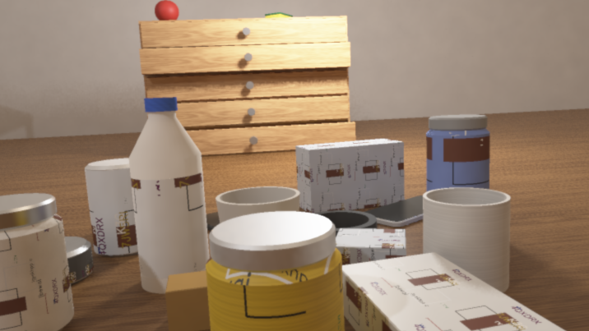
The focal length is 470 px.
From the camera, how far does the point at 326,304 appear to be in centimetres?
25.5

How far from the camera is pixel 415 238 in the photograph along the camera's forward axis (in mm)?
568

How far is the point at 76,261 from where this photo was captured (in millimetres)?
477

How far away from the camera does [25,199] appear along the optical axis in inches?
14.92

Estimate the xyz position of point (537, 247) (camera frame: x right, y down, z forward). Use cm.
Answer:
(27.1, 9.2, 51.3)

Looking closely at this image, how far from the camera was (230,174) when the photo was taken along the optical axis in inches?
43.91

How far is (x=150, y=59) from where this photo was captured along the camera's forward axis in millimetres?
1455

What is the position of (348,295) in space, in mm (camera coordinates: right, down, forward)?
(42, 102, 365)

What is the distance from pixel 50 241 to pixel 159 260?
0.336 ft

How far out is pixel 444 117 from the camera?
21.24 inches

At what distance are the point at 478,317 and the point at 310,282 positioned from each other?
0.118m

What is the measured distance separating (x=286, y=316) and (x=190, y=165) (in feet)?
0.763

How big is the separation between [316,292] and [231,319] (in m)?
0.048

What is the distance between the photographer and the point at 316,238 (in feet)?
0.829

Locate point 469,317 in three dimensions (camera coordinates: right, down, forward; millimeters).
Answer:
(109, 95, 287)

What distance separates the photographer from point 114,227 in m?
0.548

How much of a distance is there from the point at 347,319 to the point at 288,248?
161 mm

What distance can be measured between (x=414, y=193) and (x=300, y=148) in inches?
9.18
